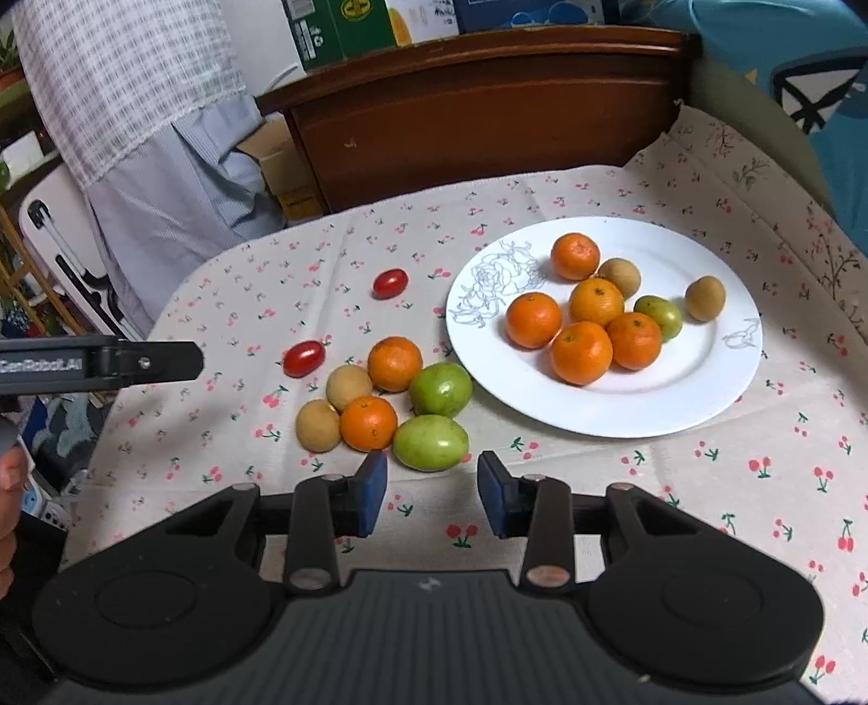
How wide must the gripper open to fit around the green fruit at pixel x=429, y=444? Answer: I'd estimate 37mm.
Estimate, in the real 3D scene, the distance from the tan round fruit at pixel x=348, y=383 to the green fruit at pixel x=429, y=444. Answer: It's about 65mm.
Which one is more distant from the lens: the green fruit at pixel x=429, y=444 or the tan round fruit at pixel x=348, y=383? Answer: The tan round fruit, by depth.
